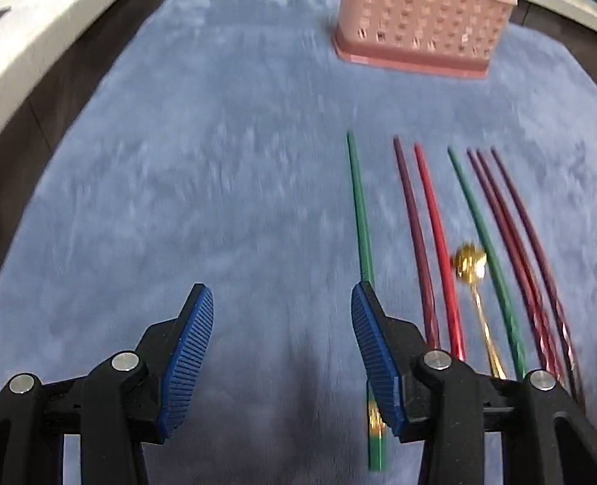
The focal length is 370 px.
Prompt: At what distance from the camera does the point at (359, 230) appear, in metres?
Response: Roughly 0.238 metres.

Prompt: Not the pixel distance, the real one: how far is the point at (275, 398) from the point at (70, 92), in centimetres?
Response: Roughly 39.1 centimetres.

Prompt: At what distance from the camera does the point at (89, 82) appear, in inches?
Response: Roughly 14.8 inches.

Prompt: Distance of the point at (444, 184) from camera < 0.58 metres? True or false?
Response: True.

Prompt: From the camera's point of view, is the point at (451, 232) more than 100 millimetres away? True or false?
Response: True.

